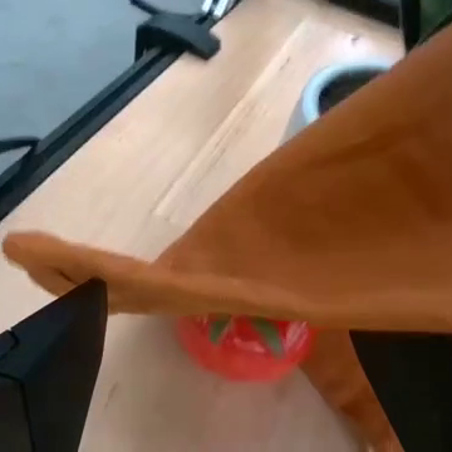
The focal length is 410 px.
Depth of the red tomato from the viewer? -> 0.139 m
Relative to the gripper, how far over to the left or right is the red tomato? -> 0.008 m to the right
